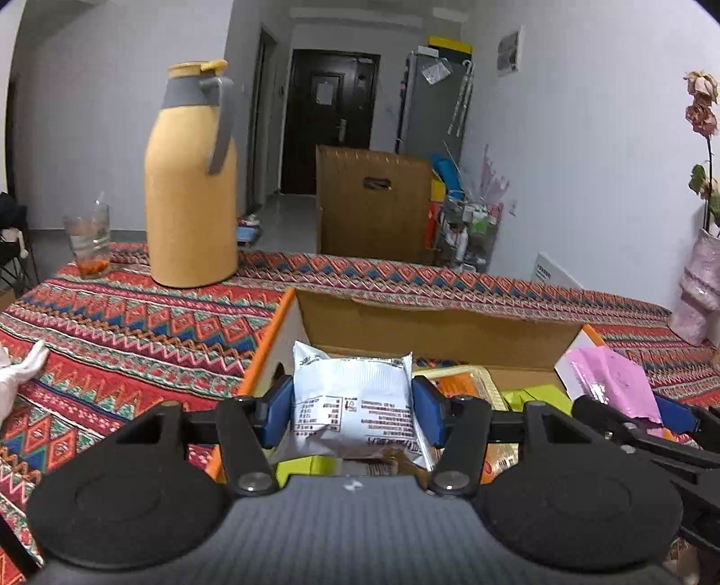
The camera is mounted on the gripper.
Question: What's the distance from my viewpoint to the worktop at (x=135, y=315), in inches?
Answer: 13.6 in

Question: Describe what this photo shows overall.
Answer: A black gripper is holding a white packet above an open cardboard box of packaged items on a table with a colorful patterned cloth. A yellow jug with a gray handle and a drinking glass stand behind the box on the left, and a vase of flowers is on the right. In the background there are white walls, a dark door and a large brown board or box.

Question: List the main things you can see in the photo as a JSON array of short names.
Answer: ["black gripper", "white packet", "open cardboard box", "pink packet", "yellow jug", "drinking glass", "patterned tablecloth", "vase with flowers", "dark door"]

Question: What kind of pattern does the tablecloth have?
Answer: Geometric zigzags and diamonds in bands

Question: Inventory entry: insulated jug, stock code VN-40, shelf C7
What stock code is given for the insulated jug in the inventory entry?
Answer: The stock code for the insulated jug is VN-40.

